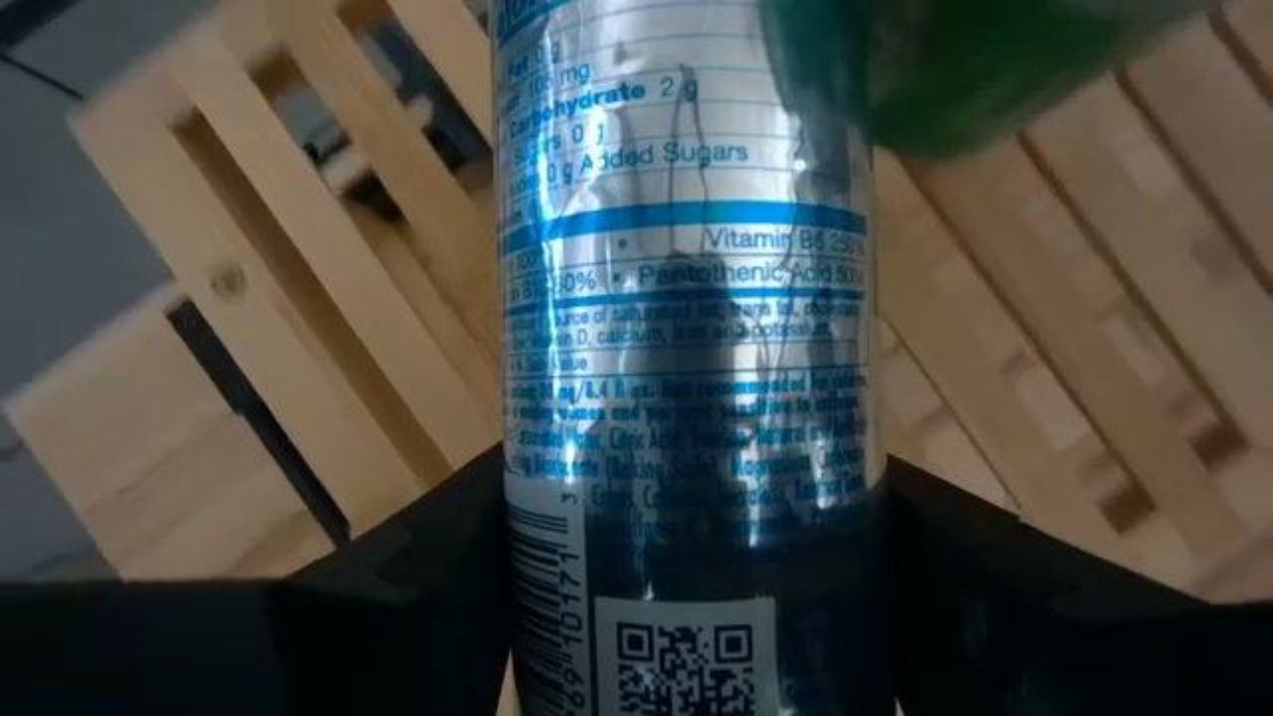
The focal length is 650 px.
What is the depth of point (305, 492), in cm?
32.1
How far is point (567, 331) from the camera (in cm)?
7.2
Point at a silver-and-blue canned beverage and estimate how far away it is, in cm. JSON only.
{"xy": [677, 299], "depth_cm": 6.8}
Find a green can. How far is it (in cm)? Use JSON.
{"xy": [955, 80], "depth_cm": 11.0}
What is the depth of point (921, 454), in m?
0.158
